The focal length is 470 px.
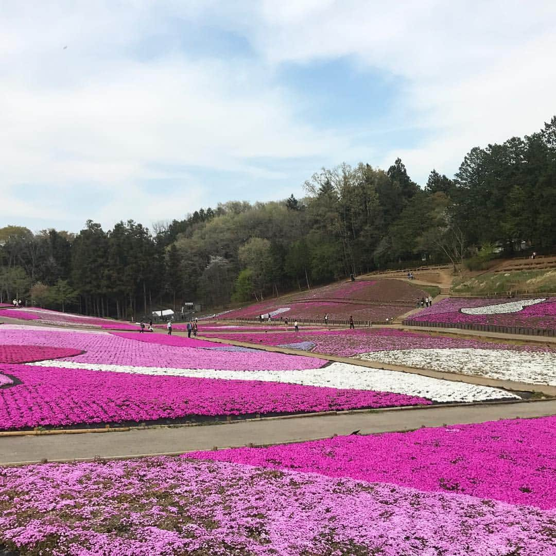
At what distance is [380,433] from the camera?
12398 mm

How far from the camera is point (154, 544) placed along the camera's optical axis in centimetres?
603

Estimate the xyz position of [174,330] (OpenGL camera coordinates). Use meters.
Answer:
(-12.17, -6.19, -54.81)

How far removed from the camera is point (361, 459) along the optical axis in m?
9.74

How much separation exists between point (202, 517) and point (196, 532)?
507 mm

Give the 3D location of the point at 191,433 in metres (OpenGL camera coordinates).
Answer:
(-2.32, -4.19, -12.58)

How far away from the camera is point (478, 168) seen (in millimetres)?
79500

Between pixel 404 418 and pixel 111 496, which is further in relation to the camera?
pixel 404 418

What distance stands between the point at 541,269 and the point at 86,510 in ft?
192

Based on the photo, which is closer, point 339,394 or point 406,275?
point 339,394

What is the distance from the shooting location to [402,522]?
22.2 feet

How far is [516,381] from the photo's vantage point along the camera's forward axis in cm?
1994

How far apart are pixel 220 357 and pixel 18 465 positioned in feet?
57.0

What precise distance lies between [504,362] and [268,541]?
21.5 m

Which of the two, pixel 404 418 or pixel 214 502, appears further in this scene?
pixel 404 418

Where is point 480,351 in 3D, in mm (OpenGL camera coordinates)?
(12090, -4420, -27953)

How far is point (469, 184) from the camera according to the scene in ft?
262

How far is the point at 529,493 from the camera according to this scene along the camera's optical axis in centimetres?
789

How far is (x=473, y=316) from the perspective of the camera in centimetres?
4216

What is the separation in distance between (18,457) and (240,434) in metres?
5.17

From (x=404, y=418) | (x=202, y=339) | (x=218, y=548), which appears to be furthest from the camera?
(x=202, y=339)

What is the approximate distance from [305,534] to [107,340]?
31657 millimetres

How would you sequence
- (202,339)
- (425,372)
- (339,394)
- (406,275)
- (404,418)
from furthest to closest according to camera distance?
(406,275) > (202,339) > (425,372) > (339,394) > (404,418)
